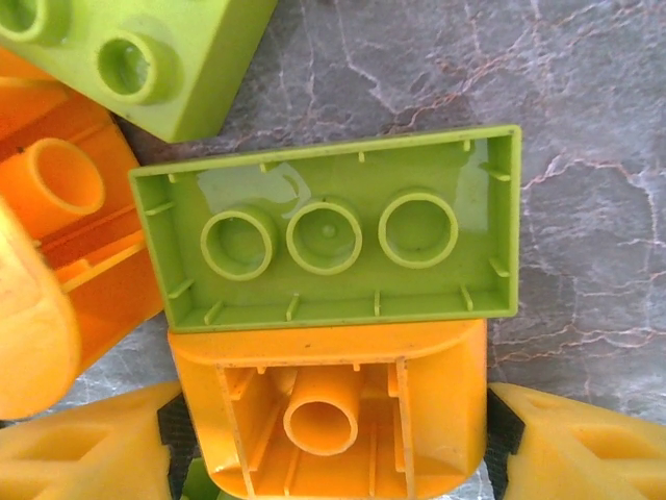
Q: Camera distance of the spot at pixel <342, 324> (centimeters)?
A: 7.4 centimeters
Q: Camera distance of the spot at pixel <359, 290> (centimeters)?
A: 7.7 centimeters
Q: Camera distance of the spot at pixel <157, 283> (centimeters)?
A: 7.6 centimeters
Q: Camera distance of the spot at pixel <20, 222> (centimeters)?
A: 5.8 centimeters
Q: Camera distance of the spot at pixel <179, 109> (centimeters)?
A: 6.0 centimeters
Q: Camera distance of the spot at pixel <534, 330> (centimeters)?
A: 8.5 centimeters
